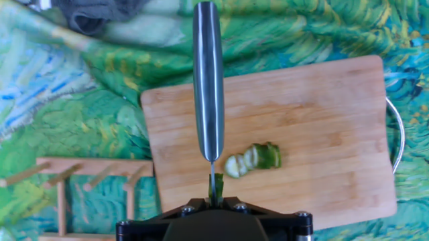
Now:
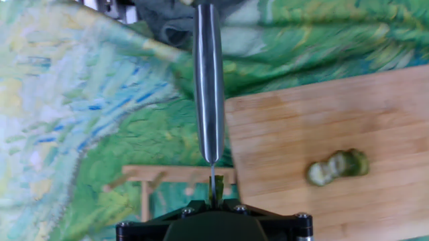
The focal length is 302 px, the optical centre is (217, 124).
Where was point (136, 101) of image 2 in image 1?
[51, 91]
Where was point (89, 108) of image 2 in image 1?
[3, 97]
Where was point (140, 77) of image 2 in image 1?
[54, 66]
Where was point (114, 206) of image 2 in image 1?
[30, 198]
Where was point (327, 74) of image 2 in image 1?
[247, 67]
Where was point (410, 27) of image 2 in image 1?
[328, 20]
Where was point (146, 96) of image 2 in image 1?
[61, 86]
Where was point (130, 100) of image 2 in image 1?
[45, 90]
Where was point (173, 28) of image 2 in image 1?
[84, 15]
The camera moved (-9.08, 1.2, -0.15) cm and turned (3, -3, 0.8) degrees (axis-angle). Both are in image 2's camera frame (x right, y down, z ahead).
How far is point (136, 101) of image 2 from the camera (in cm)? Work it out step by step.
Match in image 1: (51, 91)
Lens distortion: small
Corrected for the turn = (51, 91) rotated by (-3, 3, -0.8) degrees = (71, 110)
Parallax in x = 71 - 136 = -65 px
Pixels from centre = 71 - 217 = -146 px
Depth = (focal length · move right - pixels from centre · move ahead) / parallax = (302 · (-9.08) - (-146) · (-0.15)) / (-65) = (-2742.16 - 21.9) / (-65) = -2764.06 / (-65) = 42.5 cm
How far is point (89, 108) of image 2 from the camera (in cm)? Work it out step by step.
Match in image 1: (3, 97)
Lens distortion: small
Corrected for the turn = (3, 97) rotated by (-3, 3, -0.8) degrees = (26, 116)
Parallax in x = 26 - 89 = -63 px
Pixels from centre = 26 - 217 = -191 px
Depth = (focal length · move right - pixels from centre · move ahead) / parallax = (302 · (-9.08) - (-191) · (-0.15)) / (-63) = (-2742.16 - 28.65) / (-63) = -2770.81 / (-63) = 44.0 cm
